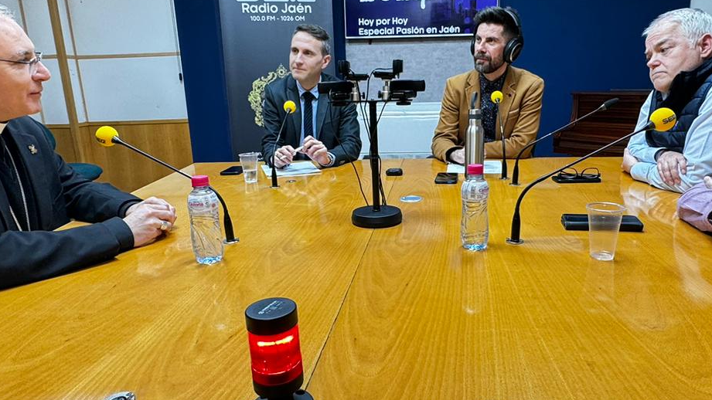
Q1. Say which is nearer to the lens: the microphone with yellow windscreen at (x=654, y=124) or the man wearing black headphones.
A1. the microphone with yellow windscreen

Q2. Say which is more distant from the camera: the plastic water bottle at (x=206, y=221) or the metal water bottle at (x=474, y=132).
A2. the metal water bottle

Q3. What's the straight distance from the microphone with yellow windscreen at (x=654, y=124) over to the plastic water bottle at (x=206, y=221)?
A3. 1.06 m

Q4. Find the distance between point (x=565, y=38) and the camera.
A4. 3.89 m

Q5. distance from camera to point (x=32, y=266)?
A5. 1.22 m

